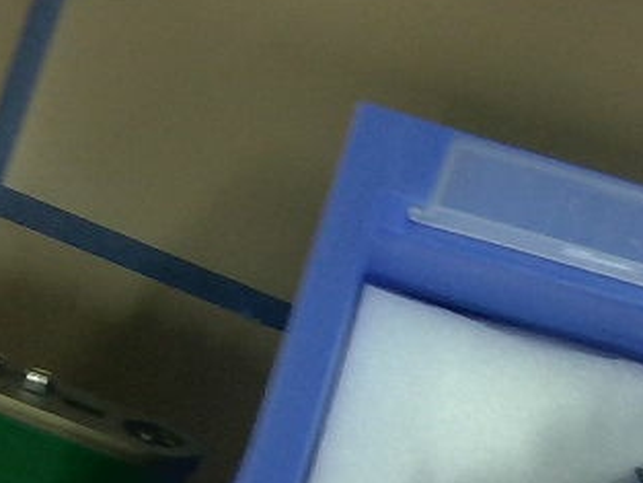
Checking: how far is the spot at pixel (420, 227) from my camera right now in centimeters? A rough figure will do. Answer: roughly 25 centimetres
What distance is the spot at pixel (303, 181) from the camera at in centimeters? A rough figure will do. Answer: roughly 32 centimetres
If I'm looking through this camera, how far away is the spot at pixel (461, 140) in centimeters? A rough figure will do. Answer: roughly 26 centimetres
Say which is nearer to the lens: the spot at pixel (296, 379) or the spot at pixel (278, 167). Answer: the spot at pixel (296, 379)
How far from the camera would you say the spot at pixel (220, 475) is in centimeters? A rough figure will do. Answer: roughly 32 centimetres
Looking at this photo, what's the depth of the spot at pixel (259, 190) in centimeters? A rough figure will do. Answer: roughly 32 centimetres
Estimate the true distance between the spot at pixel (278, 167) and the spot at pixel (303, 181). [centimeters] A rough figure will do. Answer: roughly 1 centimetre
